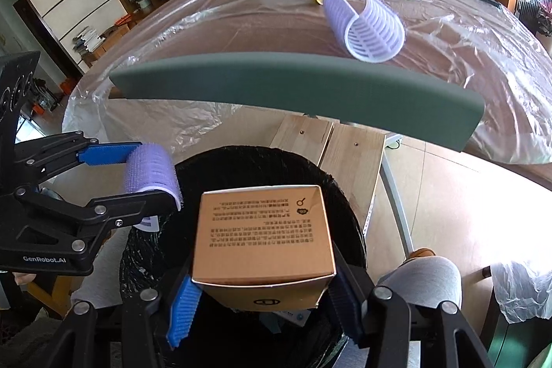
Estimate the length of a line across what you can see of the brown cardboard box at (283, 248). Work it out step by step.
True size ≈ 5.5 cm
Opposite edges: (193, 252), (332, 246)
Size in the image = √((332 - 193)² + (252 - 246)²) = 139 px
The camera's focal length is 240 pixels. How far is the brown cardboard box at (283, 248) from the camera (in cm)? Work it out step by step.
Depth = focal length · true size / size in the image = 240 · 5.5 / 139 = 9.5 cm
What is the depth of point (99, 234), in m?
0.10
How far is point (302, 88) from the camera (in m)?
0.12
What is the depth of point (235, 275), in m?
0.09
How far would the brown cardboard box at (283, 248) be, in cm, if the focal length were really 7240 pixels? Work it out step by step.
Depth = focal length · true size / size in the image = 7240 · 5.5 / 139 = 286.5 cm
